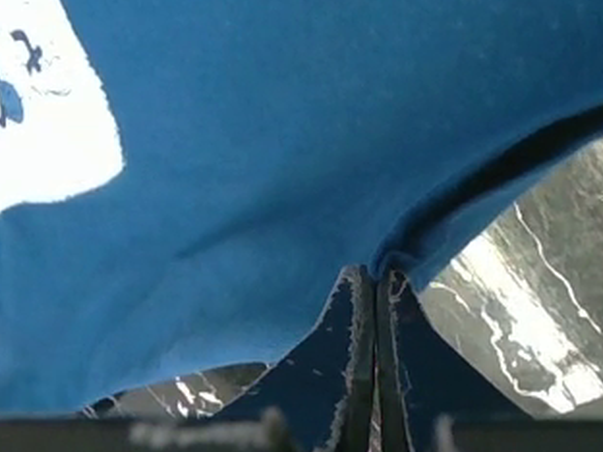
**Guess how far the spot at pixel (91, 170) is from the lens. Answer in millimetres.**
Depth: 411 millimetres.

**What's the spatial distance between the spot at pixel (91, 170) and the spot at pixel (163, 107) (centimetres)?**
Straight line: 8.0 centimetres.

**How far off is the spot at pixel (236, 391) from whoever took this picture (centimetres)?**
Around 42.1 centimetres.

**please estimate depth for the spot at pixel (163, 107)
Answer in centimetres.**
Looks like 35.1 centimetres.

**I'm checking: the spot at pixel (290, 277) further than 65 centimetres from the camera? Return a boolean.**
False

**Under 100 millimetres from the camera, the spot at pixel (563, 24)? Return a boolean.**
False

